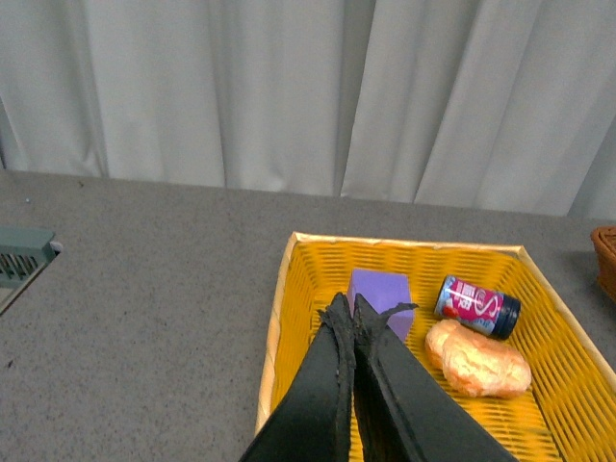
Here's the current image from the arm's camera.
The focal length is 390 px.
Question: Determine the additional camera distance of pixel 427,157 over the purple cube @ 381,295. Use inches. Digits only.
Answer: 9.2

Question: What is the depth value of pixel 320,88? Use inches. Digits only.
Answer: 21.6

Question: From the camera, how far is pixel 493,159? Use inches. Digits only.
Answer: 24.1

Question: Guess how far pixel 266,269 is from the lens. Use inches. Digits only.
Answer: 19.8

Question: Identify the one closer to the camera: pixel 450,220 or pixel 437,56.
Answer: pixel 437,56

Question: what is distance between pixel 437,56 and the purple cube @ 381,295
Use inches. Digits only.
Answer: 14.0

Question: Pixel 381,298 is how far from the camera? Use inches. Digits only.
Answer: 14.7

